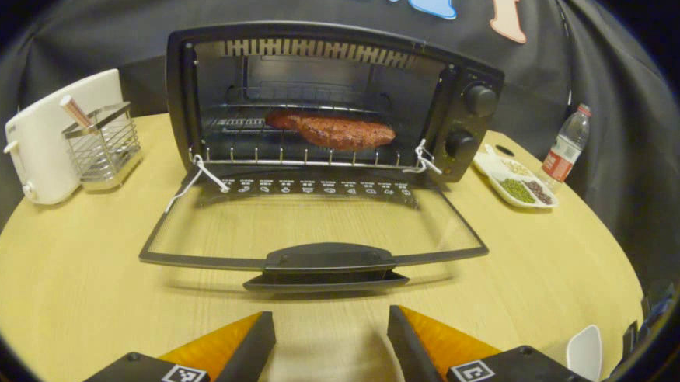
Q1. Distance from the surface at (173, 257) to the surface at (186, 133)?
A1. 16cm

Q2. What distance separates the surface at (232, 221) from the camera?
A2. 22cm

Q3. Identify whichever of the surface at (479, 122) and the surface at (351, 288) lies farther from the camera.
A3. the surface at (479, 122)

